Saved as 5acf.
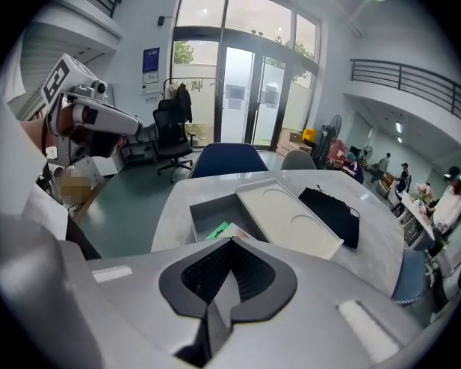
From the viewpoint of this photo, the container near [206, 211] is 0.28 m away.
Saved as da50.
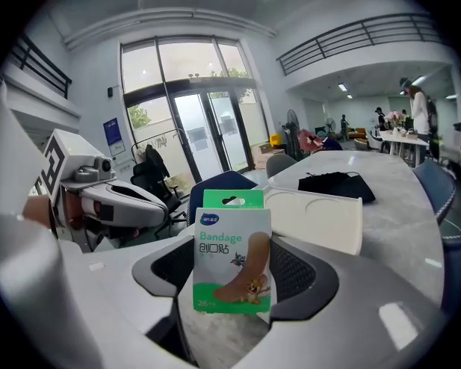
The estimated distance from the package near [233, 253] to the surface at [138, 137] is 2.76 m.
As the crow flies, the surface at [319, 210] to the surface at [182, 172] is 2.50 m.
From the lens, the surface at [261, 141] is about 3.15 m away.
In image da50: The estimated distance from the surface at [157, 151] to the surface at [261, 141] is 2.70 m.
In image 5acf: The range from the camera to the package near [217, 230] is 0.25 m.
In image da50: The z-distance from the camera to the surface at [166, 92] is 1.83 m.
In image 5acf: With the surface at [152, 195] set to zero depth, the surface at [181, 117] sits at 0.21 m.
